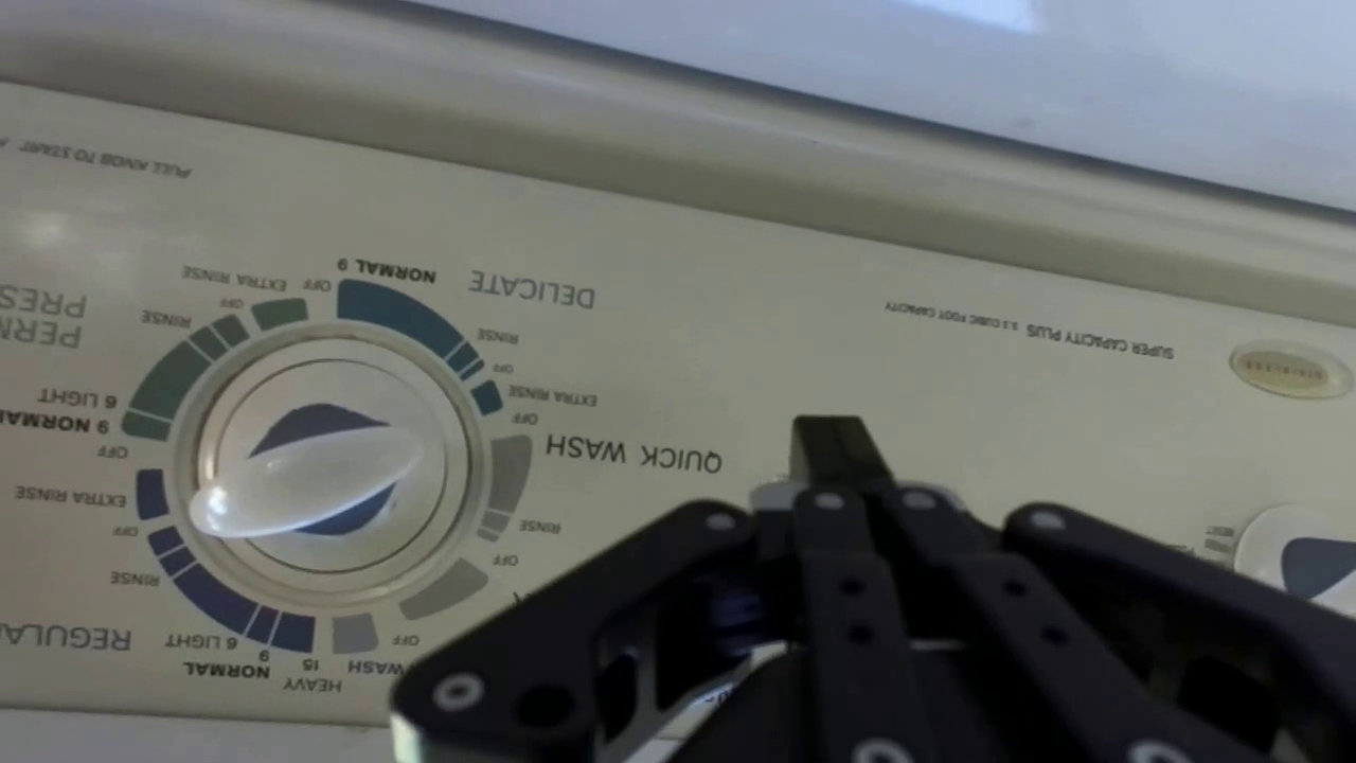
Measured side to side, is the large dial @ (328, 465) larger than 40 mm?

Yes.

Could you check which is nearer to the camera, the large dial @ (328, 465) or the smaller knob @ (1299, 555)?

Going with the large dial.

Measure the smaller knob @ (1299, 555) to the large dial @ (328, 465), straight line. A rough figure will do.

Roughly 11 in in a straight line.

